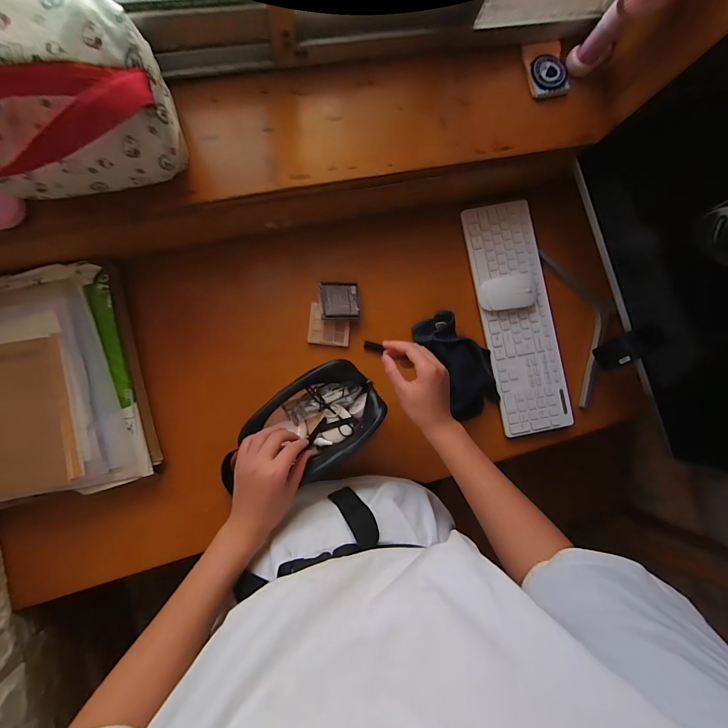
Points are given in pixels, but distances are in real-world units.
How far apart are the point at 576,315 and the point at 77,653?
1.11 m

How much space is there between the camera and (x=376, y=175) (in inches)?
19.90

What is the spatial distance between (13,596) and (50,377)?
352 mm

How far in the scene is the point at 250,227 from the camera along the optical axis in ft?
1.77

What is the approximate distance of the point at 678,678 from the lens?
0.710 feet

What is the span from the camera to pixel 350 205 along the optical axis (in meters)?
0.62

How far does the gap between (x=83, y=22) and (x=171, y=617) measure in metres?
0.57

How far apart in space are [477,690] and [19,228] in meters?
0.66

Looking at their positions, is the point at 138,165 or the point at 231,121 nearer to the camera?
the point at 138,165

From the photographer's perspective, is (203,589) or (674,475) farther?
(674,475)

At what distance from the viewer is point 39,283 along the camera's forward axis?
49.8cm

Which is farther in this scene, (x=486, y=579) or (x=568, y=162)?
(x=568, y=162)

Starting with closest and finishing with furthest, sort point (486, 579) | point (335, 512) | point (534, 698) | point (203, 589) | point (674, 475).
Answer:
point (534, 698) < point (486, 579) < point (203, 589) < point (335, 512) < point (674, 475)

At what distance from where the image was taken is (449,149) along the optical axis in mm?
532

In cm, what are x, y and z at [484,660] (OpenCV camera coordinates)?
(7.6, 18.9, 21.6)

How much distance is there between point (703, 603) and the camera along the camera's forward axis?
3.540 ft

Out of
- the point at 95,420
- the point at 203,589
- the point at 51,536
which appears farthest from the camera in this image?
the point at 51,536

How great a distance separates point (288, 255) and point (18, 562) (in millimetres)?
664

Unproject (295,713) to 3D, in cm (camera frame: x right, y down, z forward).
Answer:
(-4.0, 20.6, 20.0)

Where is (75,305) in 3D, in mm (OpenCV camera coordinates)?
(-421, -86, 496)

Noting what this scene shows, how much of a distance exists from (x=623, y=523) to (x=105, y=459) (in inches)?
53.22

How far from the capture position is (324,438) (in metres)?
0.51

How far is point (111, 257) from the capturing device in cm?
52.5
